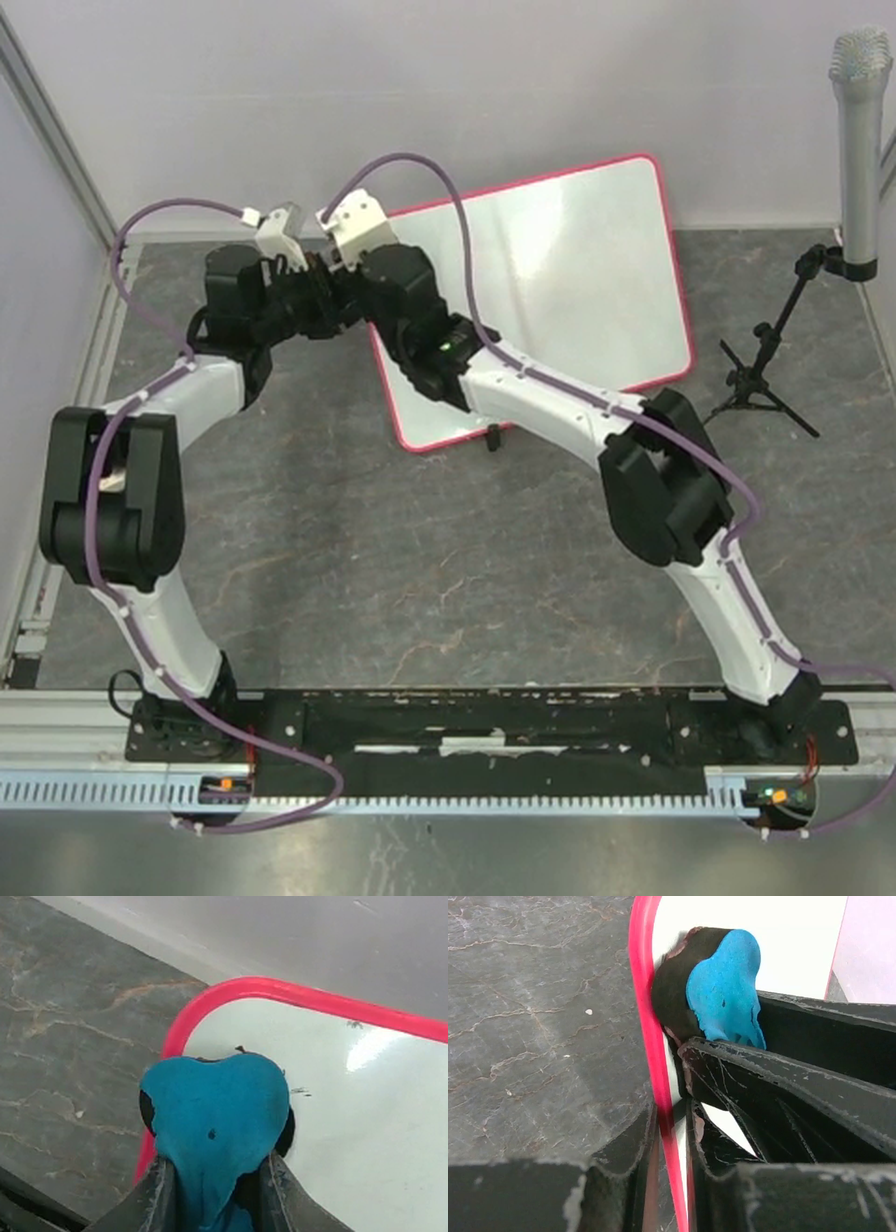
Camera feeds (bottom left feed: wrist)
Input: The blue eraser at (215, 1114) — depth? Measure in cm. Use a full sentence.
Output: The z-distance from the camera to the blue eraser at (215, 1114) is 13.5 cm.
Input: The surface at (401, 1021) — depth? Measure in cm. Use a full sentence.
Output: The z-distance from the camera to the surface at (401, 1021) is 16.7 cm.
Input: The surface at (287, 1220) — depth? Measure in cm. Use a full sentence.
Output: The z-distance from the camera to the surface at (287, 1220) is 9.7 cm.
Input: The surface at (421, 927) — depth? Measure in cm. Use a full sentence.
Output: The z-distance from the camera to the surface at (421, 927) is 37.9 cm.
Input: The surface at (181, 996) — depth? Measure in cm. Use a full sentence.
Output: The z-distance from the camera to the surface at (181, 996) is 43.8 cm.
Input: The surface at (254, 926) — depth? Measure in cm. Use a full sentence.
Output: The z-distance from the camera to the surface at (254, 926) is 43.4 cm.
